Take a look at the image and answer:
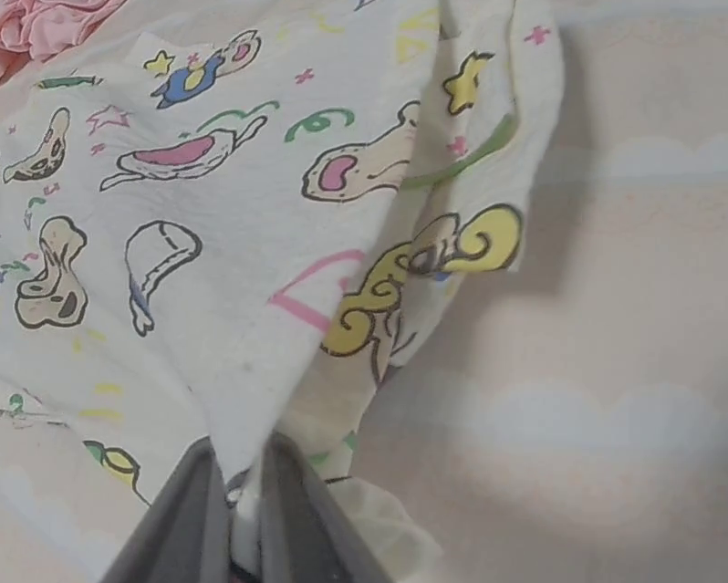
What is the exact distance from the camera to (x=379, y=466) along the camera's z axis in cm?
12.7

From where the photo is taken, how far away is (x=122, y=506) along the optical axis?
139 mm

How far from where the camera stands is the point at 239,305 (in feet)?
0.358

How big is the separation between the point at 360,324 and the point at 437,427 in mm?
36

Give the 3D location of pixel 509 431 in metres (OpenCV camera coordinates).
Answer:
(0.036, 0.035, 0.120)

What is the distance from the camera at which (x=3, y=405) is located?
162 millimetres

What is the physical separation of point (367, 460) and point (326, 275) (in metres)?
0.055

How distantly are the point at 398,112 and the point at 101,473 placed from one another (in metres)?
0.153

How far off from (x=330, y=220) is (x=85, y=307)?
0.082 metres

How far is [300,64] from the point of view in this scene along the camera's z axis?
15.6 centimetres

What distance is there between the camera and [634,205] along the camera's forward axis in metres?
0.135

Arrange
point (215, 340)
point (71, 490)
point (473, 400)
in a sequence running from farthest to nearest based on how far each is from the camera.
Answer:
point (71, 490)
point (473, 400)
point (215, 340)

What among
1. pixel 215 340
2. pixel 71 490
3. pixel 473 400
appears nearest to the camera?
pixel 215 340

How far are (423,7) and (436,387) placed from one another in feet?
0.371

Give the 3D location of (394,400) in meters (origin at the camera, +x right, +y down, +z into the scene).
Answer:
(0.009, 0.029, 0.132)

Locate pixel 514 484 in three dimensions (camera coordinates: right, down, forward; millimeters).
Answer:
(37, 46, 114)

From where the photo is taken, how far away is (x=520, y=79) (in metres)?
0.121

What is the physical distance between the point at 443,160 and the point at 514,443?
0.240ft

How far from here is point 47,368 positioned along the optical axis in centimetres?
12.6

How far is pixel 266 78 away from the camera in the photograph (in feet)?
0.533

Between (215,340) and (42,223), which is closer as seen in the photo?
(215,340)

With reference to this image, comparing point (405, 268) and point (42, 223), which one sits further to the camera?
point (42, 223)

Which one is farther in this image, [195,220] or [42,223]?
[42,223]
